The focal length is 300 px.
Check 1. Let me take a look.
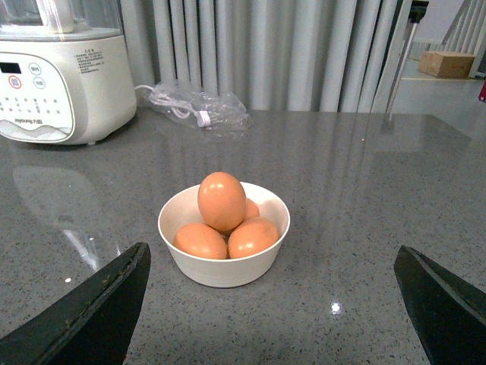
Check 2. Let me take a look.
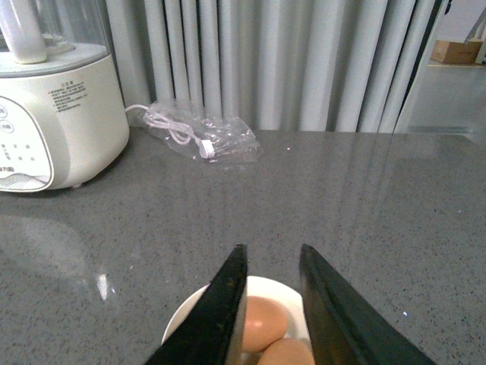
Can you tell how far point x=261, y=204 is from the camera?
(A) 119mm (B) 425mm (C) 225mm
(B)
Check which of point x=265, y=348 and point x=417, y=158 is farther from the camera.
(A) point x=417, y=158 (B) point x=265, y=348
(A)
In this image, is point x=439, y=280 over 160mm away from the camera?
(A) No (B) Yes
(B)
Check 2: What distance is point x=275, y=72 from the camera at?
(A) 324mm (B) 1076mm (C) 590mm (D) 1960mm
(C)
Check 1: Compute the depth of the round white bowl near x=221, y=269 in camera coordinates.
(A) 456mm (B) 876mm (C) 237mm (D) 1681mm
(C)
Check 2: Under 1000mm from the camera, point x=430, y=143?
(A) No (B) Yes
(B)
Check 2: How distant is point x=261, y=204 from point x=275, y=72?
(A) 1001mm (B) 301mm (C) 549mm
(B)
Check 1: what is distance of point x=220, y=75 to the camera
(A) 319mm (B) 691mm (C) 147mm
(B)
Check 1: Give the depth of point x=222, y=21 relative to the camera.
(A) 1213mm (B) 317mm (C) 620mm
(C)
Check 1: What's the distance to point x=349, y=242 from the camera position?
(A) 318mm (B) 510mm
(A)
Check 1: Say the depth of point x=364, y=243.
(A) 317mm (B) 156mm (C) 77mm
(A)
